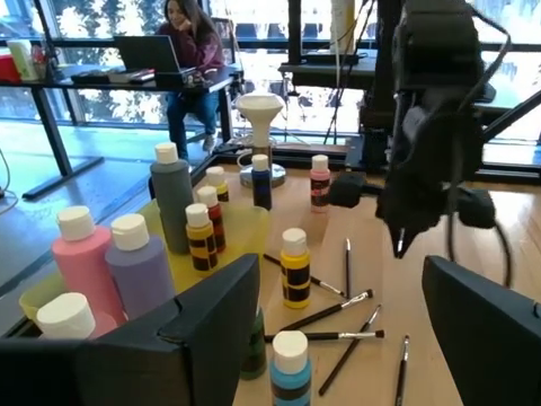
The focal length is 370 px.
> The surface at (165, 42) and the surface at (298, 374): distance? [centimetres]
Roughly 222.1 cm.
> Now find how far the surface at (300, 302) is from the surface at (76, 175). [centimetres]
Roughly 300.4 cm.
> I need to know which is nearer the camera, the surface at (378, 340) or the surface at (76, 175).
The surface at (378, 340).
> Judging by depth only, is the surface at (300, 302) nearer to the viewer than the surface at (448, 132)? Yes or no?
No.
> Does the surface at (63, 52) lie farther from the camera than the surface at (298, 374)? Yes or no?
Yes.
> So how far away from us is the surface at (165, 42) in this picture? [centimetres]
Roughly 214.0 cm.
> Not the pixel distance, the real one: how far is the surface at (378, 340) from the surface at (63, 52)? [centimetres]
Roughly 415.1 cm.
